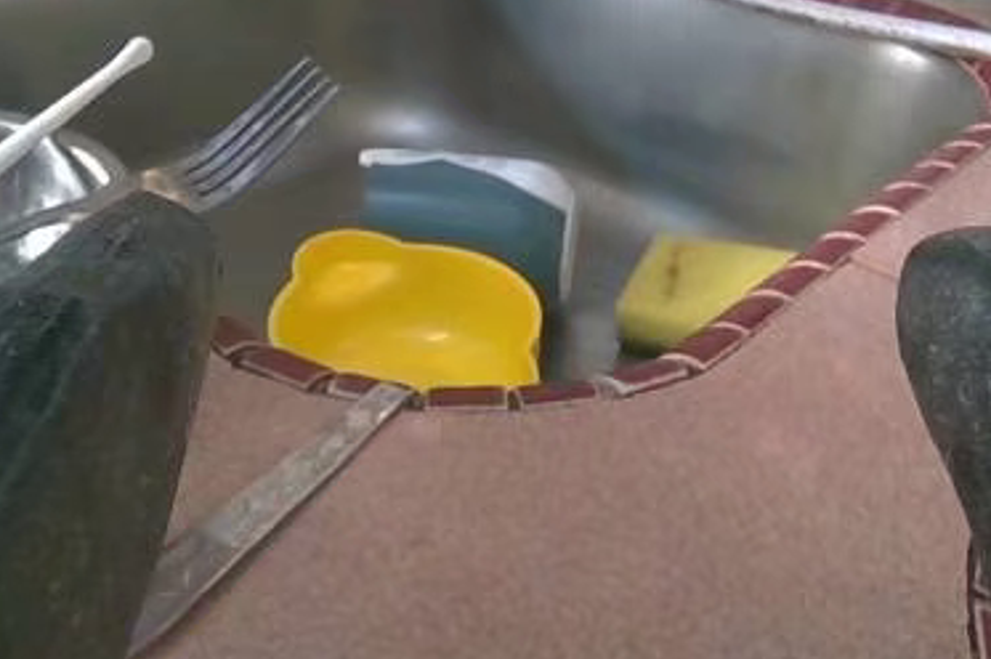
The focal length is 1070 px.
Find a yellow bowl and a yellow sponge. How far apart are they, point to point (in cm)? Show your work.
Yellow bowl: pixel (370, 304), depth ≈ 46.5 cm
Yellow sponge: pixel (689, 277), depth ≈ 49.9 cm
Difference in the image plane ≈ 14.5 cm
Depth difference = 49.9 − 46.5 = 3.4 cm
Distance = √(difference in the image plane² + depth difference²) = √(14.5² + 3.4²) = 14.9 cm
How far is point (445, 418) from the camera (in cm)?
22.0
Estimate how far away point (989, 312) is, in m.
0.08
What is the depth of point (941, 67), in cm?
41.7
